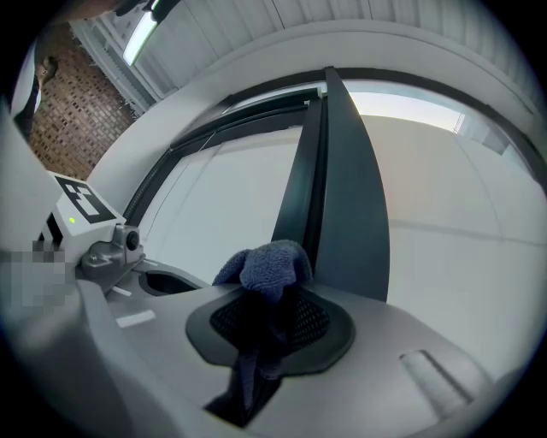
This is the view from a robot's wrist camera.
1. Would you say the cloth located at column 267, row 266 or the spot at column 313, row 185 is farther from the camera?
the spot at column 313, row 185
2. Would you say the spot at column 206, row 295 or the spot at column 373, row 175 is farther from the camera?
the spot at column 373, row 175
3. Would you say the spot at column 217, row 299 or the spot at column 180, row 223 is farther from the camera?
the spot at column 180, row 223
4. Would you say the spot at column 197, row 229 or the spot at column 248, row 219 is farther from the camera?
the spot at column 197, row 229
